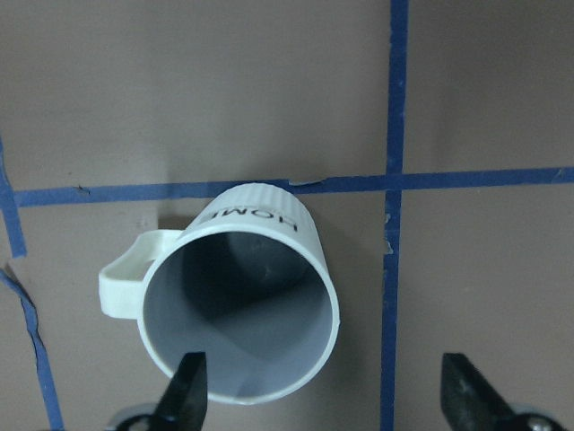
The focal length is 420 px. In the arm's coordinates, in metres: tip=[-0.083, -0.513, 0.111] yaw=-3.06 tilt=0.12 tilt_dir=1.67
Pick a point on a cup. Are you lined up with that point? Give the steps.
Cup: at (234, 287)
Going straight down, the gripper lands at: (318, 344)
Gap right in the image ≈ -0.048 m
Gap up in the image ≈ -0.011 m (as if seen from straight overhead; perspective puts the point's pixel above the landing spot)
Image right, in the arm's axes = (cos(yaw), sin(yaw)) = (cos(-3.06), sin(-3.06)) = (-0.997, -0.082)
Image up, in the arm's axes = (-sin(yaw), cos(yaw)) = (0.082, -0.997)
Move = gap right × image right + gap up × image up = -0.048 × (-0.997, -0.082) + (-0.011) × (0.082, -0.997) = (0.047, 0.015) m
New position = tip + move = (-0.083, -0.513) + (0.047, 0.015) = (-0.036, -0.498) m
Distance to move = √(0.047² + 0.015²) = 0.049 m
Lined up (within 0.02 m)? 0.049 ≥ 0.02, so no
